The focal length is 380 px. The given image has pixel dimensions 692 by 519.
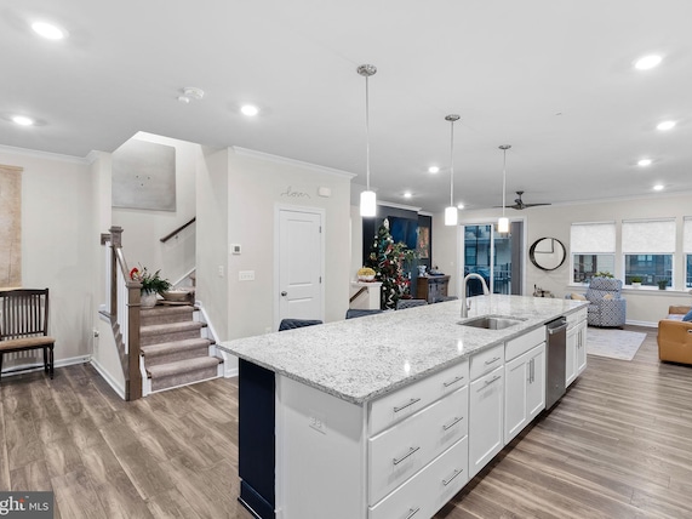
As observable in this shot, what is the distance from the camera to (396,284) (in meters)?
7.27

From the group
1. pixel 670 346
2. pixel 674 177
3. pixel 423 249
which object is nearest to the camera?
pixel 670 346

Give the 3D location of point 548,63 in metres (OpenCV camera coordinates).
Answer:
(1.32, -1.27, 2.41)

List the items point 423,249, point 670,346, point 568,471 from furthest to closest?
point 423,249, point 670,346, point 568,471

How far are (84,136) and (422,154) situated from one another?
3712 millimetres

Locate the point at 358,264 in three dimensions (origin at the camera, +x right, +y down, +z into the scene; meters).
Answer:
(0.22, 0.10, 6.55)

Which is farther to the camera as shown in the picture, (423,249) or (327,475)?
(423,249)

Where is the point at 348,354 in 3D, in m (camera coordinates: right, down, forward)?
(0.02, 0.52, 2.06)

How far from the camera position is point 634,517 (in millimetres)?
2013

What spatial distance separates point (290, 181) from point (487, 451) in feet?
12.3

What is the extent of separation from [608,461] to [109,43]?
13.7ft

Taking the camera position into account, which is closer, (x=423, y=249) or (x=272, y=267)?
(x=272, y=267)

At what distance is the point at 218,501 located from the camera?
2.21 m

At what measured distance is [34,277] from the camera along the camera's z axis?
4.68 metres

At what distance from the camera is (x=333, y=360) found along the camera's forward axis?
1946mm

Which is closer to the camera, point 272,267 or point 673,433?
point 673,433

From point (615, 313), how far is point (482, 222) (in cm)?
356

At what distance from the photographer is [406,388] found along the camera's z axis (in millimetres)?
1720

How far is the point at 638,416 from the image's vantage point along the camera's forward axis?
3.25m

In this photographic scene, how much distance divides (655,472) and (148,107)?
463 centimetres

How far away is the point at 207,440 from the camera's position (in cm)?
291

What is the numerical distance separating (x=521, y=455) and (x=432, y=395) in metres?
1.34

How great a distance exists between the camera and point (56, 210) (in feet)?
15.8
